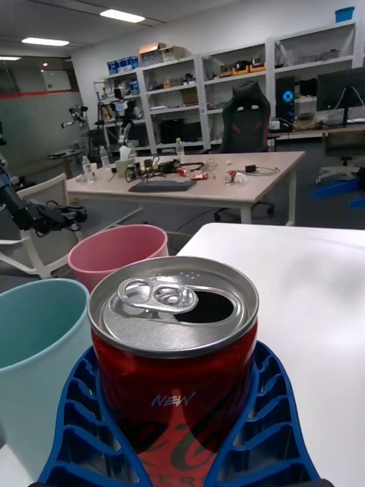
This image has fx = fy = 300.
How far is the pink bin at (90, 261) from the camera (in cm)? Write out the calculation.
True size ≈ 16.1 cm
Opposite edges: (74, 271), (162, 230)
Apparent size = √((162 − 74)² + (271 − 230)²) = 97 px
Depth = focal length × true size / apparent size = 300 × 16.1 / 97 = 49.8 cm
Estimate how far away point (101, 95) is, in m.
7.386
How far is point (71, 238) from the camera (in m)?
2.045
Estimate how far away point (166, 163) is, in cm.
224.1
